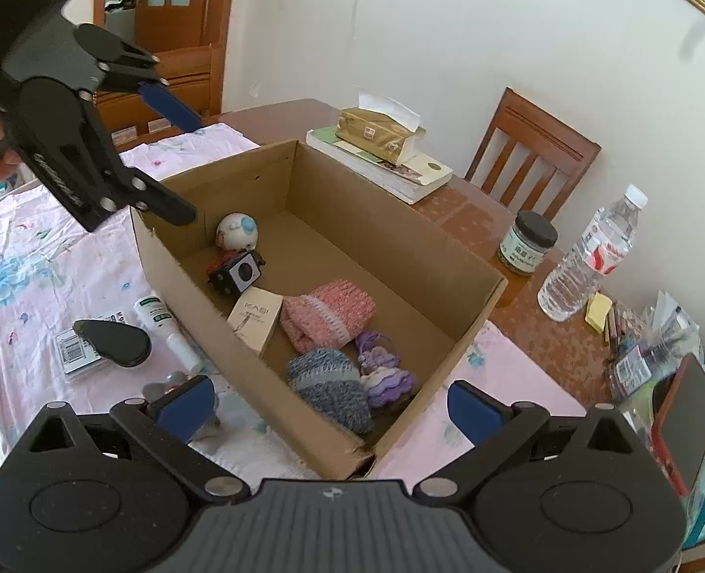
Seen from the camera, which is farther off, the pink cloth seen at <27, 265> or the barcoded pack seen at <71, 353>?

The pink cloth

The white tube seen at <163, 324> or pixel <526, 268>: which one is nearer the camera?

The white tube seen at <163, 324>

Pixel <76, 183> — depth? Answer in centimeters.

12.5 centimetres

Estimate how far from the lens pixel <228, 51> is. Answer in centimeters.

185.7 centimetres

